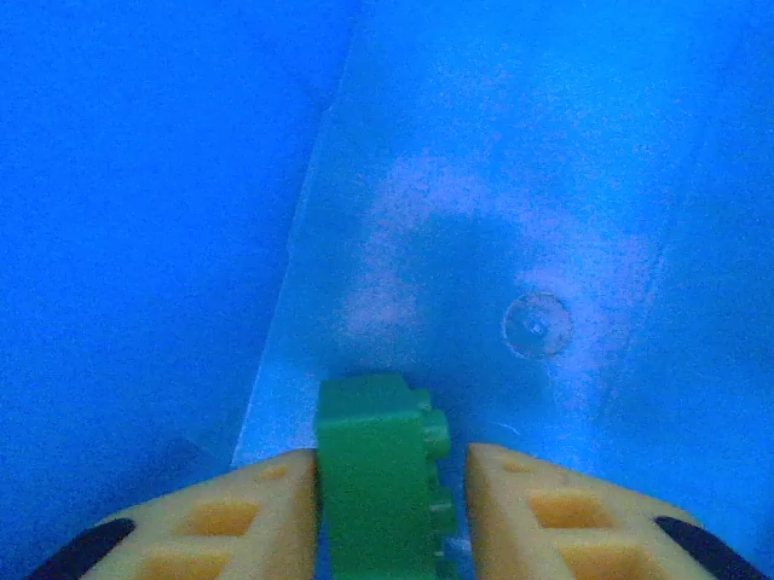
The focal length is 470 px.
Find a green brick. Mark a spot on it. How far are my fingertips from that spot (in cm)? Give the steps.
Where the fingertips would meet: pixel (393, 469), depth ≈ 9.3 cm
Green brick: pixel (388, 512), depth ≈ 8.1 cm
Forward = object depth − fingertip depth = 8.1 − 9.3 = -1.2 cm
Right of the fingertips ≈ -0.1 cm
Down from the fingertips ≈ 0.3 cm
Straight-line distance = √(forward² + right² + down²) = √((-1.2)² + (-0.1)² + 0.3²) = 1.2 cm
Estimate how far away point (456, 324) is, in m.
0.113
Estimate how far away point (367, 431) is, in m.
0.080
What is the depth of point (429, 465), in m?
0.087
